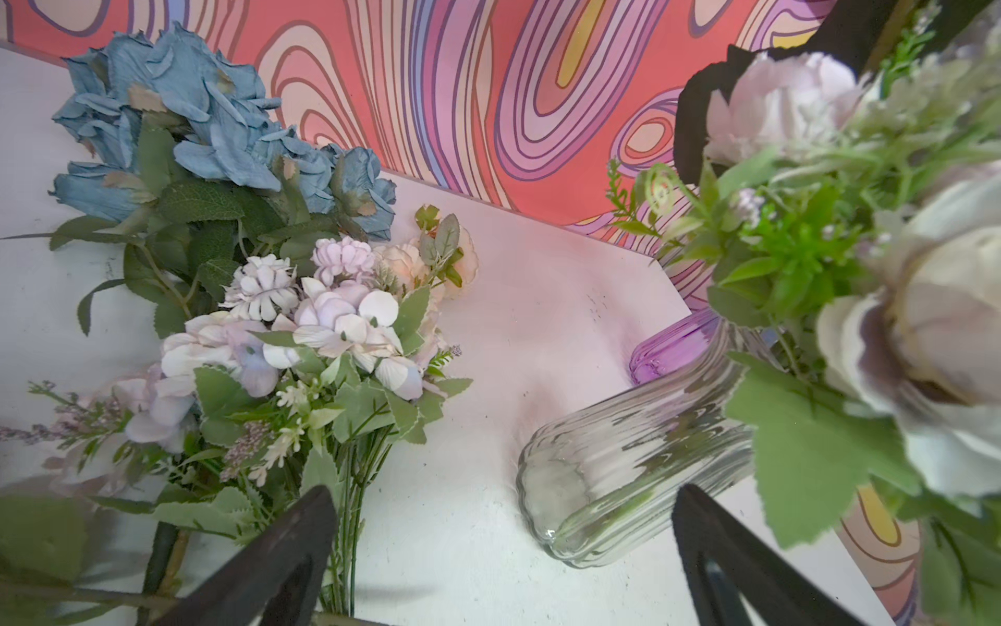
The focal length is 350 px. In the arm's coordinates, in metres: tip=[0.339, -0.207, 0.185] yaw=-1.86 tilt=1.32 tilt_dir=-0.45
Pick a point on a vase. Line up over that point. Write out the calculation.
Vase: pixel (631, 481)
Going straight down, the gripper lands at: (350, 606)
Gap right in the picture ~ 0.143 m
Gap up in the picture ~ 0.059 m
Picture right, in the arm's axes = (cos(yaw), sin(yaw)) = (cos(-1.86), sin(-1.86)) = (-0.285, -0.958)
Picture up, in the arm's axes = (-sin(yaw), cos(yaw)) = (0.958, -0.285)
Move = gap right * picture right + gap up * picture up = 0.143 * (-0.285, -0.958) + 0.059 * (0.958, -0.285) = (0.016, -0.154) m
New position = tip + move = (0.339, -0.207) + (0.016, -0.154) = (0.355, -0.361) m
Length of the move = sqrt(0.016**2 + (-0.154)**2) = 0.155 m
Lined up to begin with (within 0.02 m)? 0.155 >= 0.02, so no
